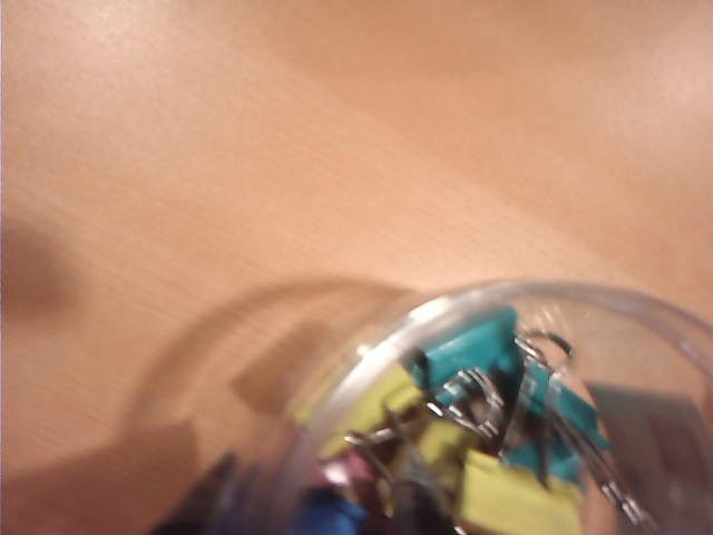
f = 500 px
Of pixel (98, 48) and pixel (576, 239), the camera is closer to pixel (98, 48).
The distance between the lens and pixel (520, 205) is 154 millimetres.
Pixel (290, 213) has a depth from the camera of 137 millimetres.
